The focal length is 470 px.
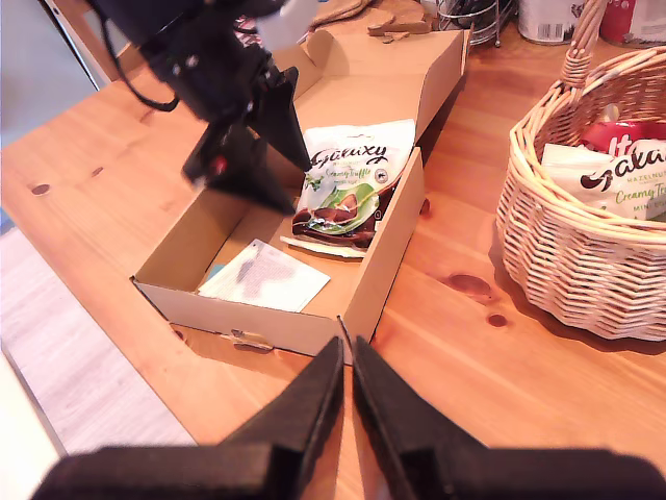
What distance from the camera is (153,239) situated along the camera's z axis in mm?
541

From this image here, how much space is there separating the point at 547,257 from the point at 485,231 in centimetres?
12.4

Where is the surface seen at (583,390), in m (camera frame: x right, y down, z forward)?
(0.168, 0.095, 0.327)

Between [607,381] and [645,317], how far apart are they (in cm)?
5.4

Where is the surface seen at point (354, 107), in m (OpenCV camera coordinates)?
(0.017, -0.171, 0.558)

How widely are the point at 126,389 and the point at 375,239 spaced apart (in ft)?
3.779

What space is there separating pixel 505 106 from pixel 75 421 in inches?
50.37

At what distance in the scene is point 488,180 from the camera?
48.7 centimetres

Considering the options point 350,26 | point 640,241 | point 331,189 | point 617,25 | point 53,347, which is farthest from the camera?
point 53,347

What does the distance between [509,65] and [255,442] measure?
0.661 meters

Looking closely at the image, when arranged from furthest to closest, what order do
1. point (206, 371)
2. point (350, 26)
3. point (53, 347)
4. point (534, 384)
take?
point (53, 347), point (350, 26), point (206, 371), point (534, 384)

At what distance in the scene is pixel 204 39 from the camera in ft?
1.006

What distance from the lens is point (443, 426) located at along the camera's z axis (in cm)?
8.4

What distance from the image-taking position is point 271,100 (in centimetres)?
38.9

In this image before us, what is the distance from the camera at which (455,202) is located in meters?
0.475

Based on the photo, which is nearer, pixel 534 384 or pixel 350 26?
pixel 534 384

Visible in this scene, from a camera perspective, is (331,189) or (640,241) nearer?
(640,241)

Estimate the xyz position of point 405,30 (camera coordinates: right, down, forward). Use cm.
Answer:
(8.6, -29.1, 62.1)

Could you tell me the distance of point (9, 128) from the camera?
1.823 meters

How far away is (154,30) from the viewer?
29.4cm

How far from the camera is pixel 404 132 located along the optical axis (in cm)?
44.1

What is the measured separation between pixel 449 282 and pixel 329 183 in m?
0.148
